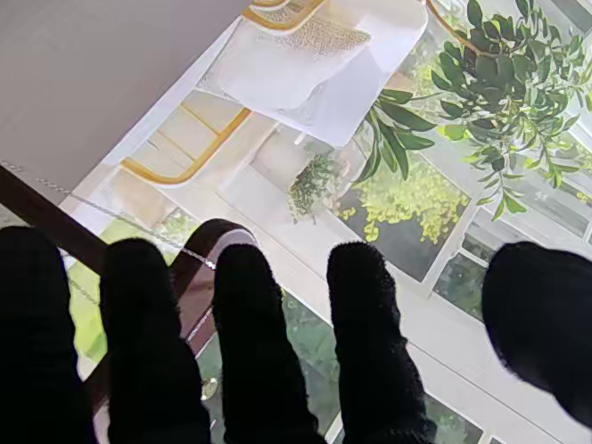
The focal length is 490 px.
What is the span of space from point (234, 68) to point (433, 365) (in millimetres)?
531

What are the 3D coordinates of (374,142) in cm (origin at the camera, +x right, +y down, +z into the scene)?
(12.5, -12.6, 79.9)

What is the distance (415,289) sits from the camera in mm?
762

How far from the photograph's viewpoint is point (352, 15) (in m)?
0.794

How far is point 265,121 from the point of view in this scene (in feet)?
2.459

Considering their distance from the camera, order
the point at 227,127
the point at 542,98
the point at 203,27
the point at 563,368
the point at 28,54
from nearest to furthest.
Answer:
the point at 563,368
the point at 28,54
the point at 203,27
the point at 227,127
the point at 542,98

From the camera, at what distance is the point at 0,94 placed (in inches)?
12.01

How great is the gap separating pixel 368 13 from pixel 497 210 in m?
0.384

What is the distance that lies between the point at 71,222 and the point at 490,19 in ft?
2.909

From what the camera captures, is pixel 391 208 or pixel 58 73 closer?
pixel 58 73

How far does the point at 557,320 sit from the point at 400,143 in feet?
2.518

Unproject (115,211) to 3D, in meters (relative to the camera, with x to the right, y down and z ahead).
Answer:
(-0.234, -0.013, 0.619)

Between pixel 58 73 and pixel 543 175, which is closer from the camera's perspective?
pixel 58 73

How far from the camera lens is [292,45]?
2.465 feet

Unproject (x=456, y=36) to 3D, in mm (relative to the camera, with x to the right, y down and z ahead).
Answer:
(273, -318, 877)

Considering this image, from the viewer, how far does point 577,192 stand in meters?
0.884

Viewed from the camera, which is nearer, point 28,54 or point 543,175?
point 28,54

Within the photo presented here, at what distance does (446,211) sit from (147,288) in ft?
2.490

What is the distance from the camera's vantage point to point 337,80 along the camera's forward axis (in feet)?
2.535

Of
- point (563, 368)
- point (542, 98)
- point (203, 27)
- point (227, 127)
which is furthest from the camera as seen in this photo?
point (542, 98)

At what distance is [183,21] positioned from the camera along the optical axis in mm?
500

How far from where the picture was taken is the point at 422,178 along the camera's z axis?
811 mm

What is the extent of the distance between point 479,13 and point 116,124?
69.3 centimetres
